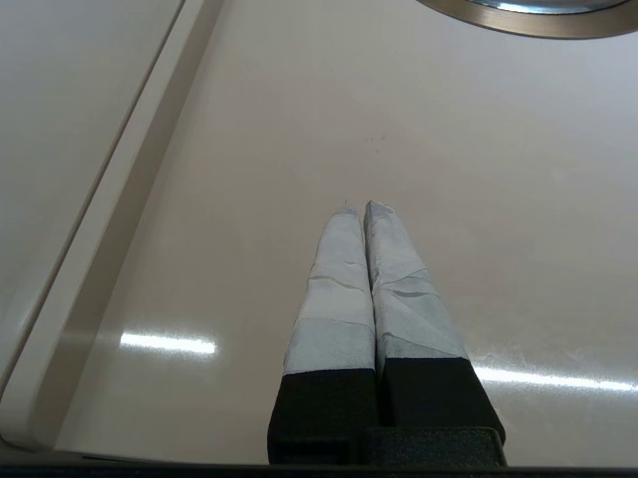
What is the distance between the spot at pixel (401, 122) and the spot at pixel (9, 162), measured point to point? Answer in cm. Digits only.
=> 28.1
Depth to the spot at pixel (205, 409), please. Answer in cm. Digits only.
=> 21.5
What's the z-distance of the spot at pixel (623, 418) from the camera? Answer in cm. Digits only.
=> 20.8
